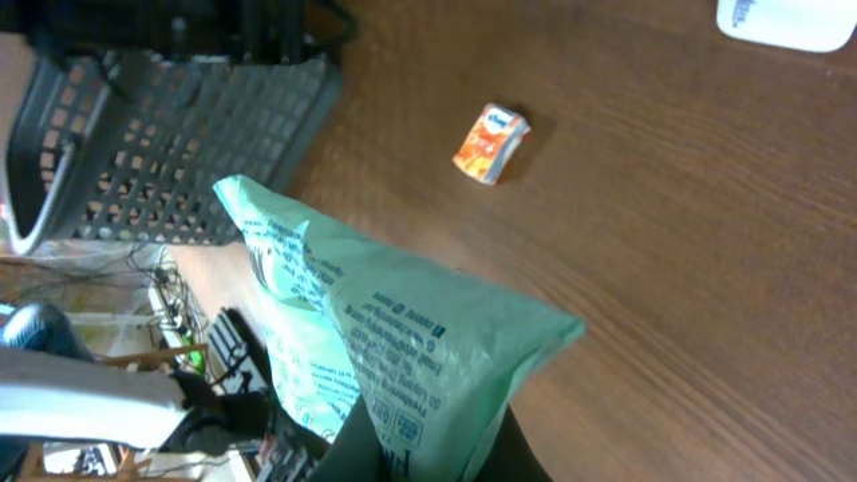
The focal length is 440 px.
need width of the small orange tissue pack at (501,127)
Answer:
54 mm wide.
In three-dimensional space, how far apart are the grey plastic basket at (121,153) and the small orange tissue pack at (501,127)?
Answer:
Estimated: 445 mm.
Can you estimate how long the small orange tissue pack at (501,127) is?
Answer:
I'd say 78 mm.
